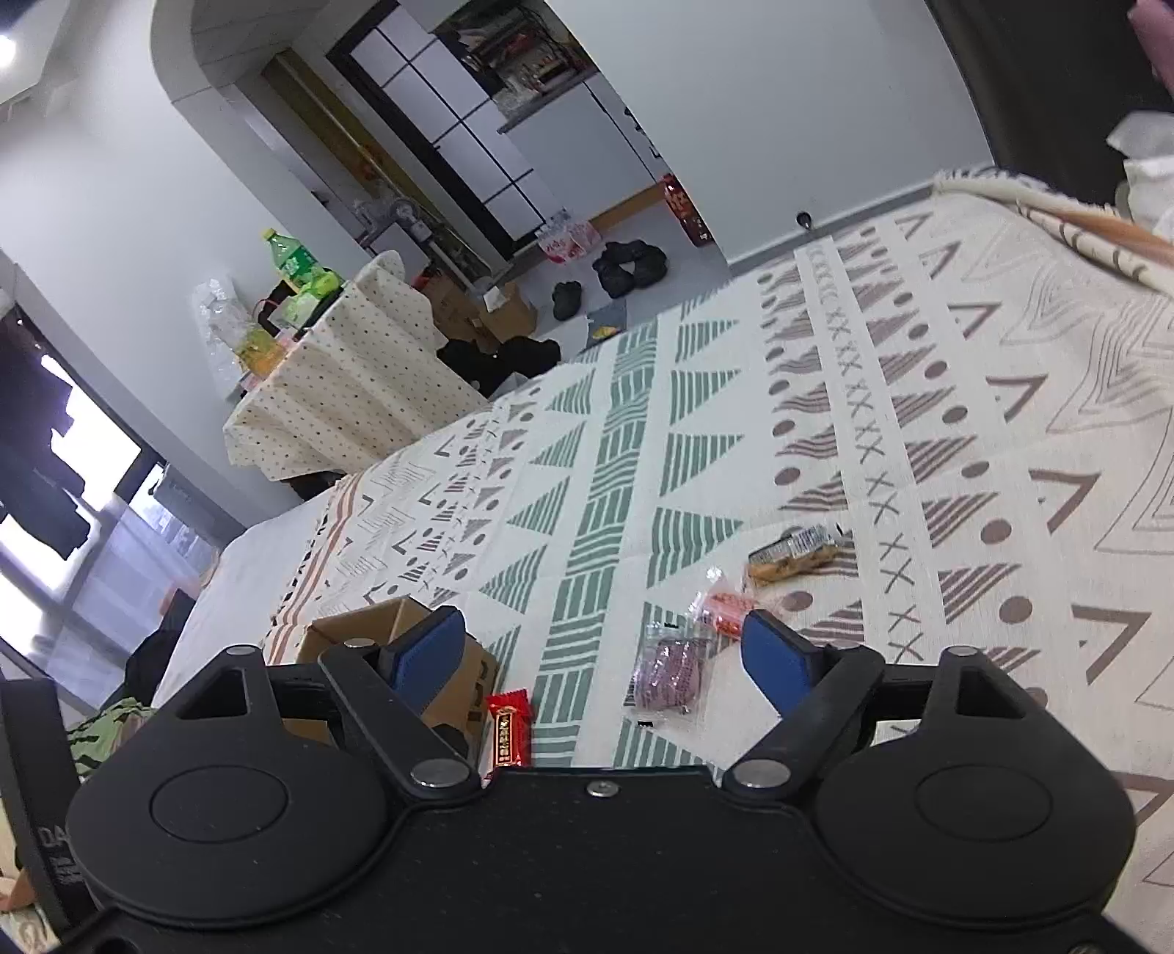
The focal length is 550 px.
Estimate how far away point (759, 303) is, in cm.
50.1
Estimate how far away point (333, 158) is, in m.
2.663
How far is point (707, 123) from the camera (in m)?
1.168
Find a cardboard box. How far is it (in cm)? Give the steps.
Pixel: (515, 319)
Opposite edges: (488, 330), (526, 302)
Span in the image = sqrt((526 - 488)^2 + (330 - 302)^2) = 47 px
Physical span ≈ 19.5 cm
Depth = focal length * physical span / span in the image = 550 * 19.5 / 47 = 228.2 cm
